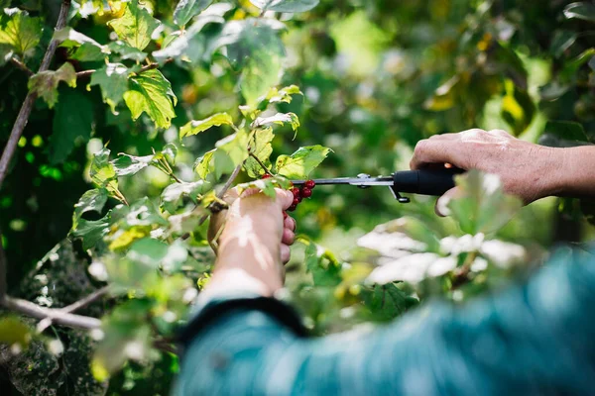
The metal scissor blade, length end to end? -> 9.2 cm.
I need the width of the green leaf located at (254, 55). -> 4.0 cm.
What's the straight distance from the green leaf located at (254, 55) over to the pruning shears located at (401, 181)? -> 23.9 cm.
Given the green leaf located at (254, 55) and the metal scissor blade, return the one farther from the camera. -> The metal scissor blade.
